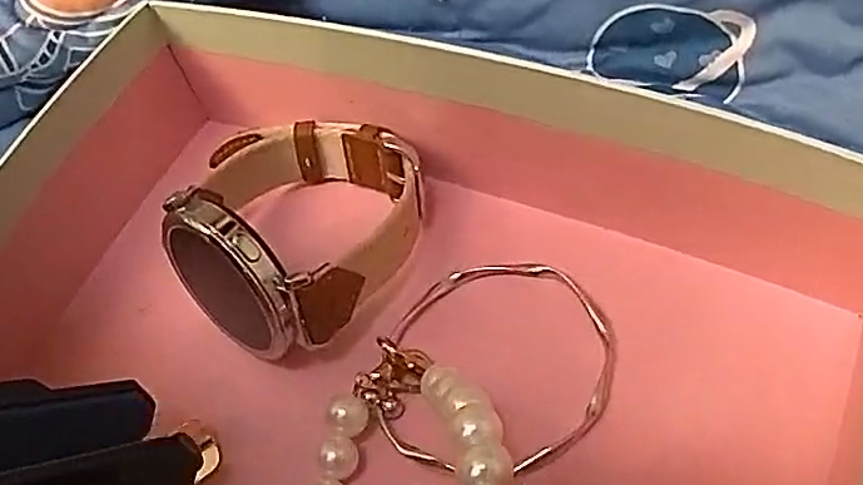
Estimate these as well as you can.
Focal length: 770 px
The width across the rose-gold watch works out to 6 cm.
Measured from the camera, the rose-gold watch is 16 cm away.
